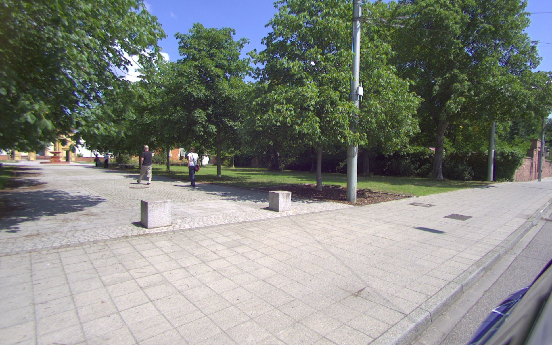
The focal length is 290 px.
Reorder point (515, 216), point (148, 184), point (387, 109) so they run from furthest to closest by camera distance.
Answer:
point (148, 184)
point (387, 109)
point (515, 216)

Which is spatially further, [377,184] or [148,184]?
[377,184]

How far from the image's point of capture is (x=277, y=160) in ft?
104

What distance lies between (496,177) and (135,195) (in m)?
24.8

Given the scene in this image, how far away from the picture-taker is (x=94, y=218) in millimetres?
6257

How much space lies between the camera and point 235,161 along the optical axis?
159 ft

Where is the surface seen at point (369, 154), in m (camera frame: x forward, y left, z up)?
(24.62, -8.36, 1.25)

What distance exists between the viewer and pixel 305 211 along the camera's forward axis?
7.80 meters

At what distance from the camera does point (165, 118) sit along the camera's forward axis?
18.1m

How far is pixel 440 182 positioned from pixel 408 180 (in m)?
1.96

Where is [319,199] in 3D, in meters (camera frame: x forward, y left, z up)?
(10.37, -1.71, -1.05)

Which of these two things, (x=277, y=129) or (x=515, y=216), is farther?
(x=277, y=129)

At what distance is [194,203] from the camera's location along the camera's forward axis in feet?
27.8

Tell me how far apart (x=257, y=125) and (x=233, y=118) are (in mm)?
6732

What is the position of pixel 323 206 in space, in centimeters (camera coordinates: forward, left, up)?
(871, -156, -111)

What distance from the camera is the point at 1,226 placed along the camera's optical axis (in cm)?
537

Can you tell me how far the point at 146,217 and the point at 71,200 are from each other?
185 inches

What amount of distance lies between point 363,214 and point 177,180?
41.1 ft

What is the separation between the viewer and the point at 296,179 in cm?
1832

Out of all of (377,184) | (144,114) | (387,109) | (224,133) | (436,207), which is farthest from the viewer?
(144,114)

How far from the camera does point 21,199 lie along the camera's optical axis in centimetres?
849

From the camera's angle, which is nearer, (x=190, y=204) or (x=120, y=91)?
(x=120, y=91)

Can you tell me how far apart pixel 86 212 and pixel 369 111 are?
30.6 feet
